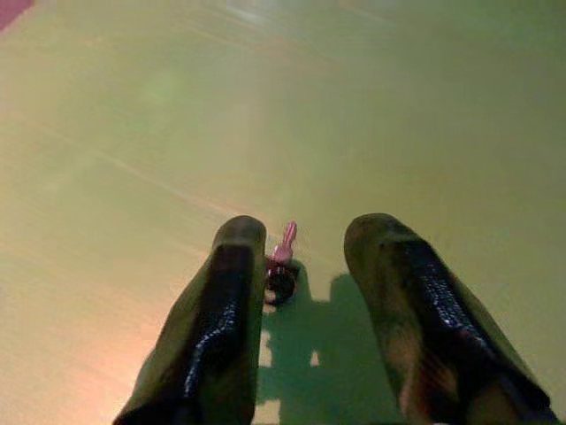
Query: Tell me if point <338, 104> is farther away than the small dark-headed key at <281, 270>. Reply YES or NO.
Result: YES
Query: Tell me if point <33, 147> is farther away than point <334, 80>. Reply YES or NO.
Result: NO
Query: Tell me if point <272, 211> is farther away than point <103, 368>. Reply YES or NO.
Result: YES
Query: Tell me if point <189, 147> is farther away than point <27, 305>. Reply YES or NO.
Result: YES
